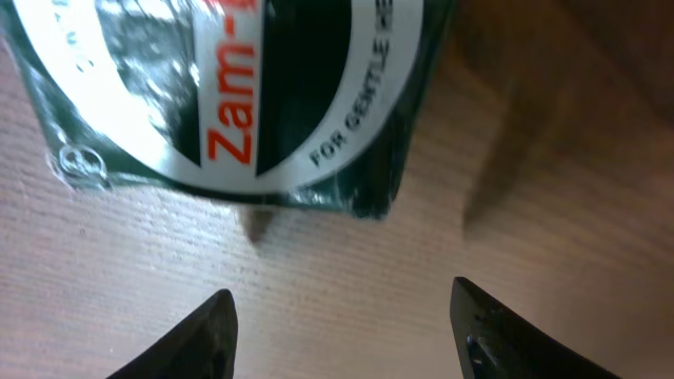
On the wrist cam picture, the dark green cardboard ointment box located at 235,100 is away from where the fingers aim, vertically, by 6.2 cm up.
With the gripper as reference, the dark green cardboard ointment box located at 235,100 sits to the left.
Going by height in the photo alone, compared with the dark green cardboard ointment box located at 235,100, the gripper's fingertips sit lower.
